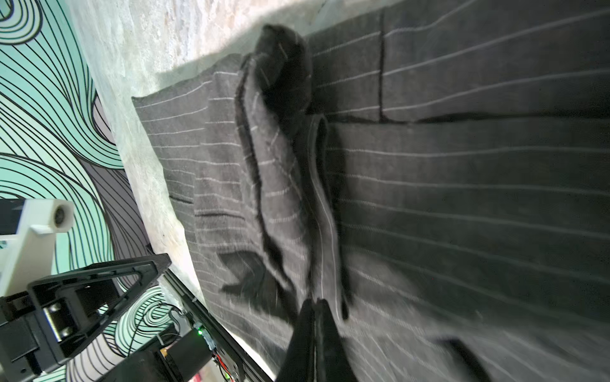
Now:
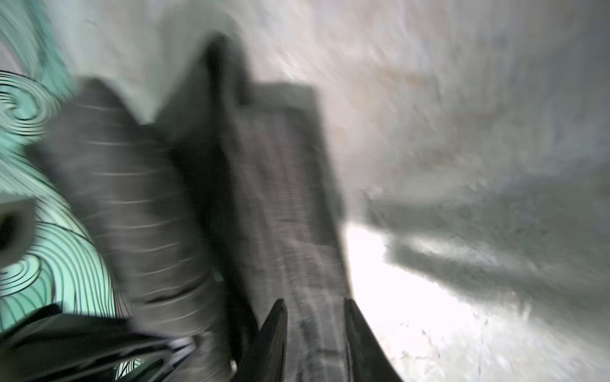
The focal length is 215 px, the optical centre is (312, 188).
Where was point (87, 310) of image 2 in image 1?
[86, 262]
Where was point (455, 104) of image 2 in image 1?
out of view
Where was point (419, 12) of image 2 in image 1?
out of view
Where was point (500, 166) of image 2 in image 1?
out of view
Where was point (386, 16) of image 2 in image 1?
out of view
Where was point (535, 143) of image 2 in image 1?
out of view
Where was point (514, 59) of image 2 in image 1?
out of view
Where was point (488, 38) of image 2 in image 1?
out of view
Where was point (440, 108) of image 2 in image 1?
out of view
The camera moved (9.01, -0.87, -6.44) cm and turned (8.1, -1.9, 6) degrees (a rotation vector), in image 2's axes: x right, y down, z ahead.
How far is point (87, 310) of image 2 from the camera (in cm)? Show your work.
In image 1: (86, 262)
Lens distortion: small, but non-square pixels can throw off triangulation
Depth ≈ 54.1 cm
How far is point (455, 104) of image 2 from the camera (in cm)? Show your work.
In image 1: out of view, so can't triangulate
Depth ≈ 7.4 cm
